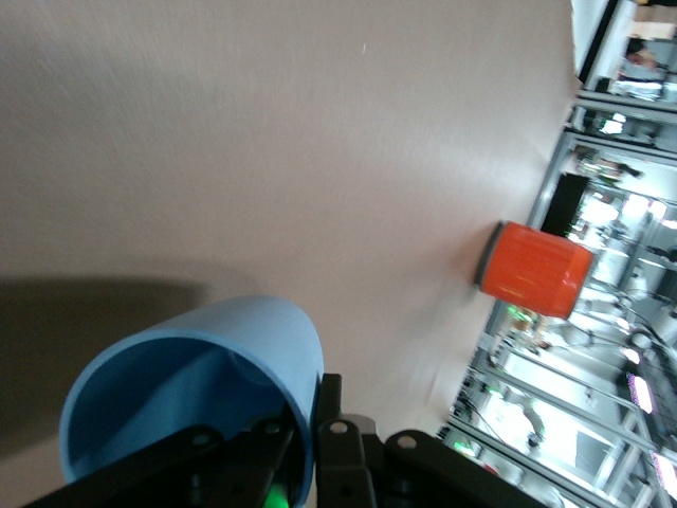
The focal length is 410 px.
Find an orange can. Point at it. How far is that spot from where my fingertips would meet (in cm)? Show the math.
Where the fingertips would meet: at (316, 413), depth ≈ 16.4 cm
Orange can: at (532, 269), depth ≈ 86.0 cm
Ahead = object depth - fingertip depth = 86.0 - 16.4 = 69.6 cm
Right of the fingertips ≈ 41.2 cm
Down from the fingertips ≈ -3.9 cm
Distance = sqrt(ahead^2 + right^2 + down^2) = sqrt(69.6^2 + 41.2^2 + (-3.9)^2) = 81.0 cm
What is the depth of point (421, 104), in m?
0.377
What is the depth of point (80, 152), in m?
0.149
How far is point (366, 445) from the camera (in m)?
0.118
